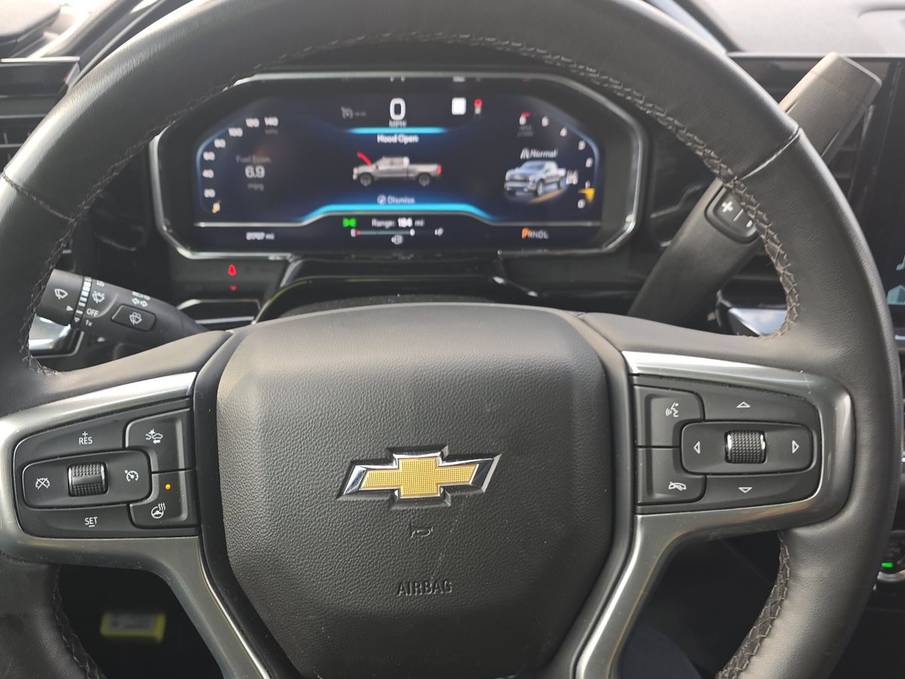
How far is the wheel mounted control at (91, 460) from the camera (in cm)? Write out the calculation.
Opposite edges: (13, 473), (194, 473)
Physical span ≈ 7.6 cm
Span in the image = 194 - 13 = 181 px
Focal length ≈ 800 px
Depth = focal length * physical span / span in the image = 800 * 7.6 / 181 = 33.6 cm
